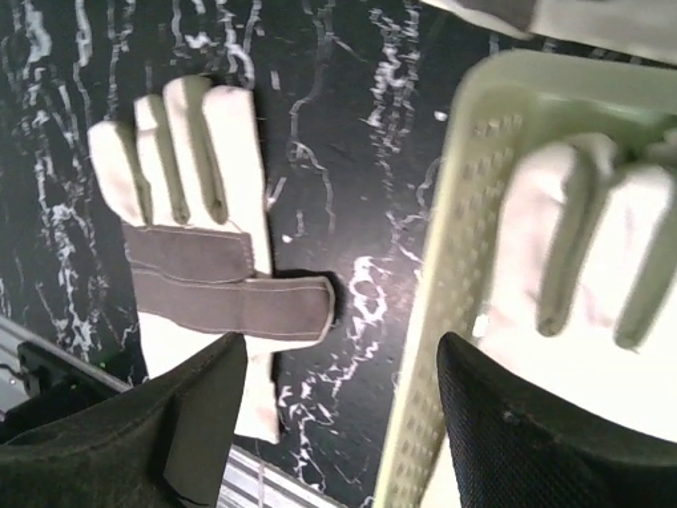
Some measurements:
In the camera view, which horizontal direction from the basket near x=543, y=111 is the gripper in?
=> Left
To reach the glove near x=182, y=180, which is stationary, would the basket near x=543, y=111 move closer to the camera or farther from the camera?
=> Farther
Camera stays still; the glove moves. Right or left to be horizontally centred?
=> Right
